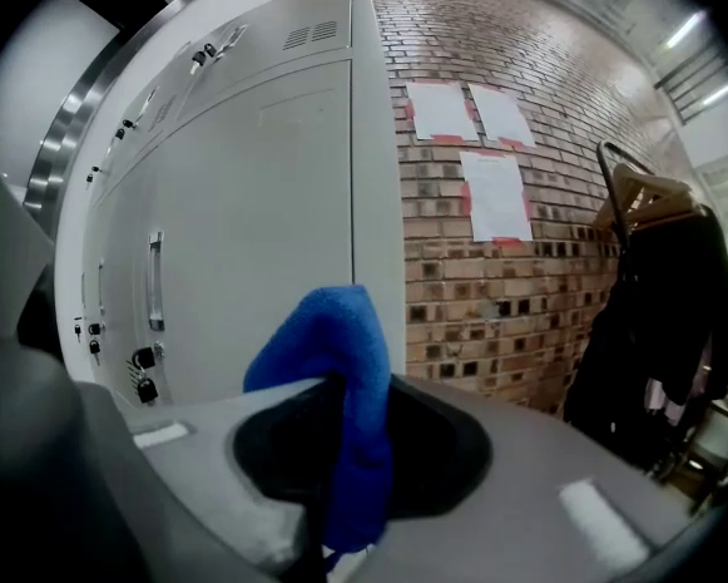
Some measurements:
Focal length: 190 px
Find the depth of the surface at (x=404, y=383).
Close to 8.9 centimetres.
i need the depth for the surface at (x=366, y=441)
The depth is 8.6 centimetres.
Which is further off, the single blue cloth at (x=337, y=336) or the brick wall at (x=490, y=275)?
The brick wall is the farther one.
How far off is the surface at (x=392, y=276) from whoever took this picture?
Somewhere near 11.2 centimetres.
